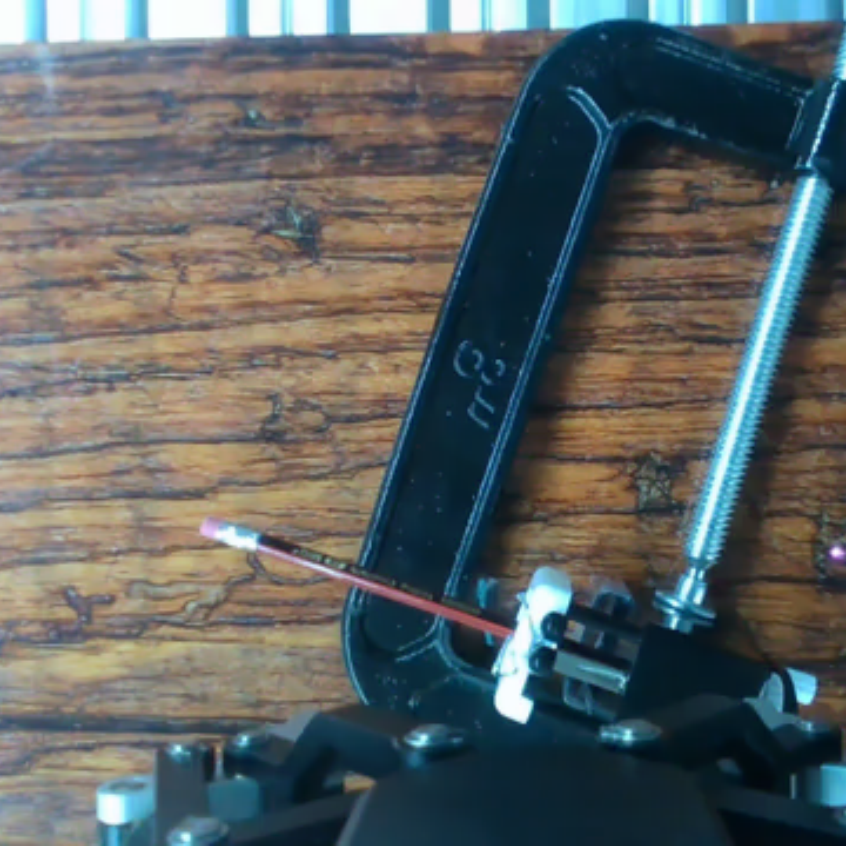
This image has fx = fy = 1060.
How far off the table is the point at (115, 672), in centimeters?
0.0 cm

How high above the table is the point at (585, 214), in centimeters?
1.6 cm

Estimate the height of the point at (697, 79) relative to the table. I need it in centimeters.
1.6 cm

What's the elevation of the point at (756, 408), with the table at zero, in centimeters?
1.7 cm

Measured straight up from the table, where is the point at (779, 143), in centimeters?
1.6 cm

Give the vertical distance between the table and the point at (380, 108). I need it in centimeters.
0.0 cm

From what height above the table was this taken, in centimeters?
41.8 cm

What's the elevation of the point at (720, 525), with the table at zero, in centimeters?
1.7 cm

